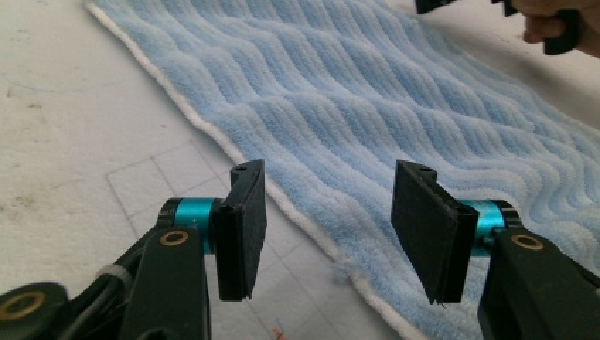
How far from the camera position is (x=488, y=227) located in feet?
0.243

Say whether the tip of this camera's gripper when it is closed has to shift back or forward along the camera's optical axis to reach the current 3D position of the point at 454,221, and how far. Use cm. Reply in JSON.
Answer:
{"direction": "back", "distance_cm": 4.3}

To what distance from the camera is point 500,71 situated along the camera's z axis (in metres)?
0.284

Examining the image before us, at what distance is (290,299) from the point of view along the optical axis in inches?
4.54

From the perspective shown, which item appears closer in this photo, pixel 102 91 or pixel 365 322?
pixel 365 322

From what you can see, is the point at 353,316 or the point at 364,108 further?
the point at 364,108

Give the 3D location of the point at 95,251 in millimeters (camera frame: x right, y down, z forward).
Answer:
(-74, 29, 111)

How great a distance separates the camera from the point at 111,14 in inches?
7.52

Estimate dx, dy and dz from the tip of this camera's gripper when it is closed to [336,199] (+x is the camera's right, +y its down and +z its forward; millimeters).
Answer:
(6, 5, 19)

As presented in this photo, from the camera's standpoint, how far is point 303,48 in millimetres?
205

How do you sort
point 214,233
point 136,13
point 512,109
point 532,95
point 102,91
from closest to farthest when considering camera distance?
point 214,233, point 102,91, point 136,13, point 512,109, point 532,95

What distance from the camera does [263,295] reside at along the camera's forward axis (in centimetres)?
11.4

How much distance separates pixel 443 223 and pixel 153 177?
0.116 meters

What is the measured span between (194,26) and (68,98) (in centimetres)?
9.0

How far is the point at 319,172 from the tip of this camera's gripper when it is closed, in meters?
0.037

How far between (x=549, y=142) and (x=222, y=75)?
226 millimetres

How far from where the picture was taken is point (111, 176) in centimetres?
13.0

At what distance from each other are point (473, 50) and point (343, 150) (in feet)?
0.749

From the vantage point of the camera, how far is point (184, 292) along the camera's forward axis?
0.052 meters

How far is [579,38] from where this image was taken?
26.4 centimetres

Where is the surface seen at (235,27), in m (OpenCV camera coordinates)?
(-0.043, -0.096, 0.206)

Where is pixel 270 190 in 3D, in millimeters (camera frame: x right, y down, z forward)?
(-13, 9, 134)

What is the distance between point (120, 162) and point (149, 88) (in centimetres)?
5.3

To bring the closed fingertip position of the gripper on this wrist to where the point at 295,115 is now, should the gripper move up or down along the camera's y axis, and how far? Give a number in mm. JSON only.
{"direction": "up", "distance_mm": 37}

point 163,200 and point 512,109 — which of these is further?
point 512,109

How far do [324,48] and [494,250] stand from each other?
178 mm

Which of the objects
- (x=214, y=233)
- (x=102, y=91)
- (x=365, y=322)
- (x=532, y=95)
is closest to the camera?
(x=214, y=233)
